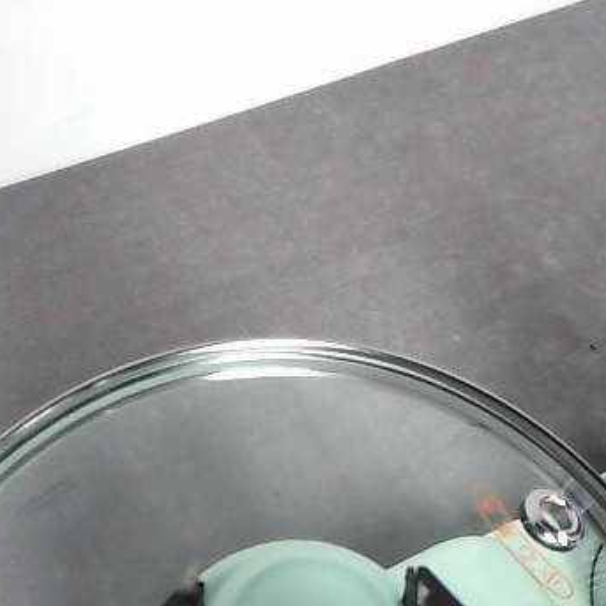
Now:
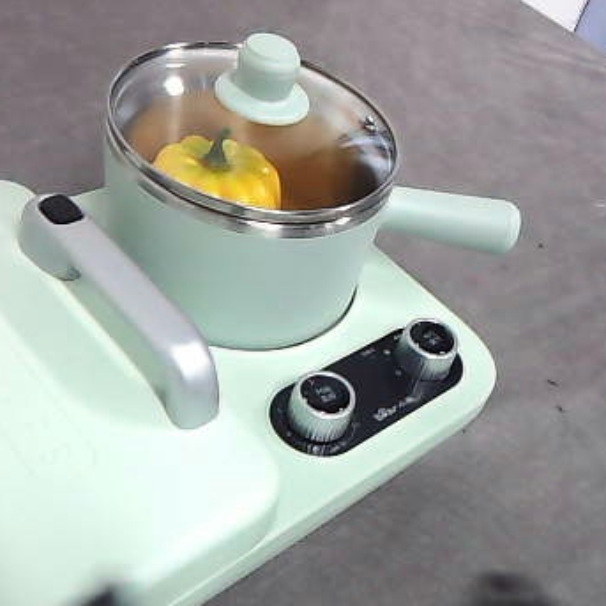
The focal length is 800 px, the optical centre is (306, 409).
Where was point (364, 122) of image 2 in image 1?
out of view
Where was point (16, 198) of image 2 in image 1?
[511, 570]
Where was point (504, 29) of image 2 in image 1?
out of view
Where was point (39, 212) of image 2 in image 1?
out of view
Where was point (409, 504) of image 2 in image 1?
out of view
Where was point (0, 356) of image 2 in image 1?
out of view
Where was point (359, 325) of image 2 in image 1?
out of view
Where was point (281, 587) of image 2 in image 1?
out of view
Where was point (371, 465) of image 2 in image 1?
out of view
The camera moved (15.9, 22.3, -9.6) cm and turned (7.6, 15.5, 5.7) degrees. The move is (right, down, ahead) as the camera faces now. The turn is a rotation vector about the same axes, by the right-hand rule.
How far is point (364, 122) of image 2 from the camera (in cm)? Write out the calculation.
In image 1: out of view, so can't triangulate
Estimated depth ≈ 44.5 cm
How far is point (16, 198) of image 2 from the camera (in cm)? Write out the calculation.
In image 1: (511, 570)
Lens distortion: small
Corrected for the turn = (511, 570) rotated by (-7.6, -15.5, -5.7) degrees = (314, 666)
Disparity in y = 666 − 198 = 468 px
Pixels from centre = 666 − 409 = 257 px
Depth = (focal length × move down − pixels from centre × move ahead) ÷ disparity = (800 × 22.3 − 257 × (-9.6)) ÷ 468 = (17840 − (-2467.2)) ÷ 468 = 20307.2 ÷ 468 = 43.4 cm
